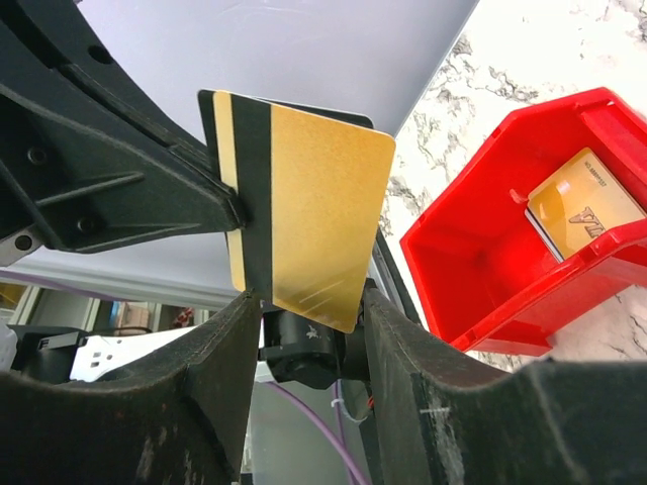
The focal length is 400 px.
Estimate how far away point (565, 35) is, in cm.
33.4
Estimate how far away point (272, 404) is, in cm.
73.8
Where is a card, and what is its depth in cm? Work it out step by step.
Position in the image: (580, 201)
Opposite edges: (544, 238), (616, 181)
Size in the image = √((616 − 544)² + (238 − 181)²) = 92 px
True size ≈ 6.2 cm
Depth = focal length × true size ÷ size in the image = 400 × 6.2 ÷ 92 = 27.0 cm
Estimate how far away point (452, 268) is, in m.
0.350
